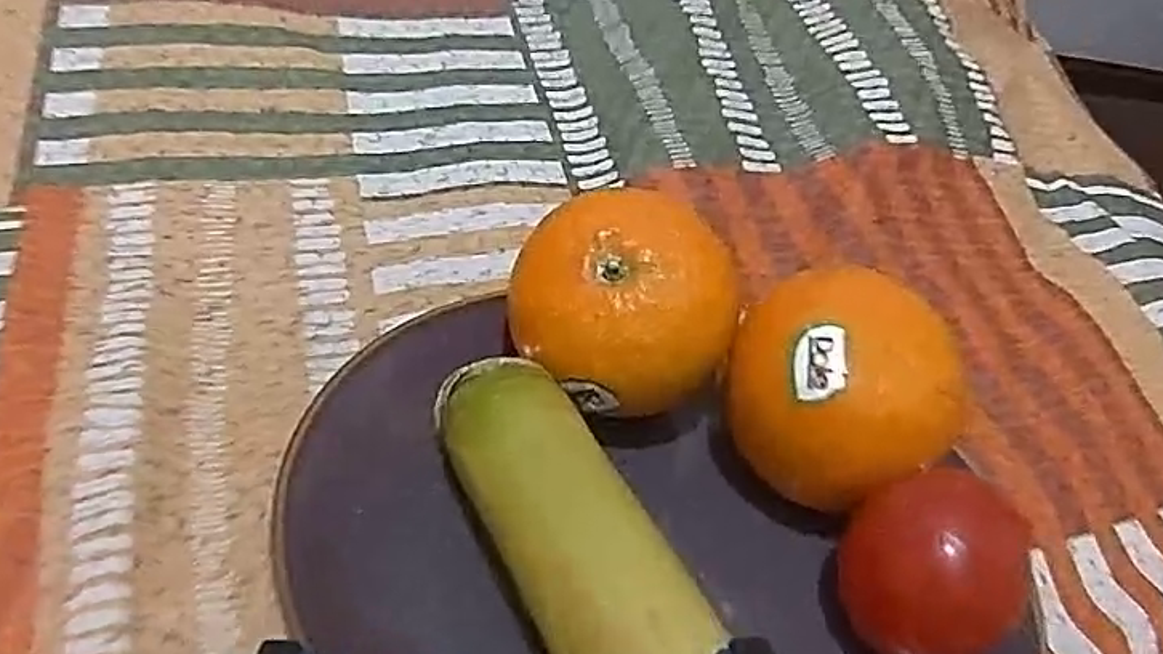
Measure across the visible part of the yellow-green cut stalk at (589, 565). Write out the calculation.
Physical span: about 3.3 cm
Opposite edges: (521, 605), (657, 527)
Span in pixels = sqrt((657 - 521)^2 + (605 - 527)^2) = 157 px
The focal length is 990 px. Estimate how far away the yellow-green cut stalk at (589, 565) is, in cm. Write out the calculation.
Distance = focal length * physical span / span in pixels = 990 * 3.3 / 157 = 20.8 cm
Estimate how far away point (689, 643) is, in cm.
18.6
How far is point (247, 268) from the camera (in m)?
0.31
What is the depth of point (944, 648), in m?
0.21
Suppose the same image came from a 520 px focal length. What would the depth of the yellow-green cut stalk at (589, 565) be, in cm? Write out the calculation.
Distance = focal length * physical span / span in pixels = 520 * 3.3 / 157 = 10.9 cm
